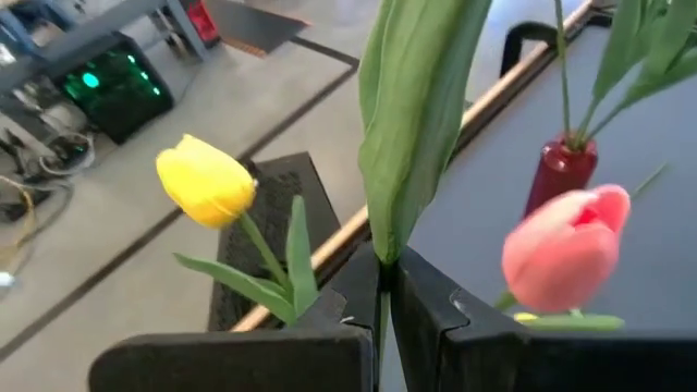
Give your best guess for how wide the yellow tulip at [207, 180] is. (Unit: centimeters)
4.5 cm.
Which is the more distant of the red vase and the leaf at [298, 254]?
The red vase.
How long would a straight line from the red vase at [567, 167] to the leaf at [298, 254] be, in centimeters?
28.8 cm.
